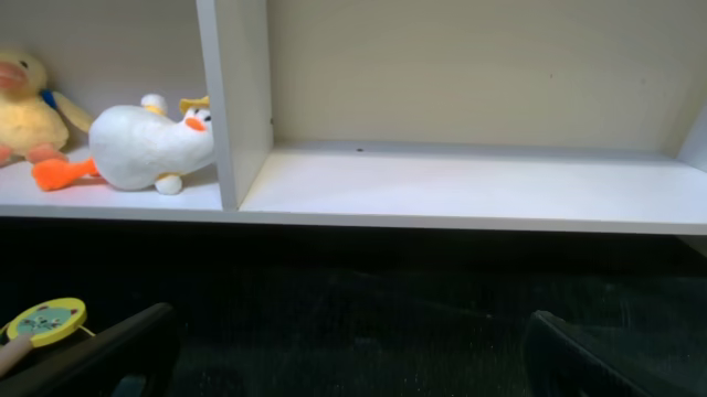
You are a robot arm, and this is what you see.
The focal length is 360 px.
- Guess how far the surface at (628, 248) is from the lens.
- 42.2 cm
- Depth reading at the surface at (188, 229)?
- 44.3 cm
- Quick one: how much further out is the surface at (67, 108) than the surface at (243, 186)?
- 9.1 cm
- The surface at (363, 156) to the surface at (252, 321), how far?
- 23.0 cm
